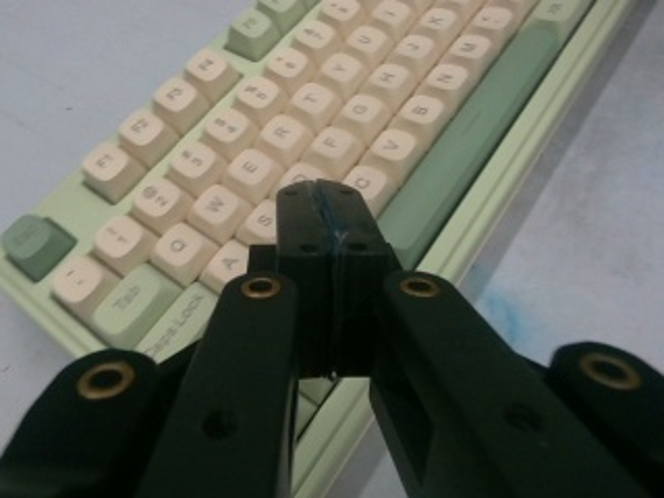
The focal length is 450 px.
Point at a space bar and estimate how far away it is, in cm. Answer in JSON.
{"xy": [418, 212], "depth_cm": 14.3}
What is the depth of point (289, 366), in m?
0.06
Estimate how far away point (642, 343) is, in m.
0.14
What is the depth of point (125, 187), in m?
0.17
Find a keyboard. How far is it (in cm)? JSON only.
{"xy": [399, 98], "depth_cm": 16.9}
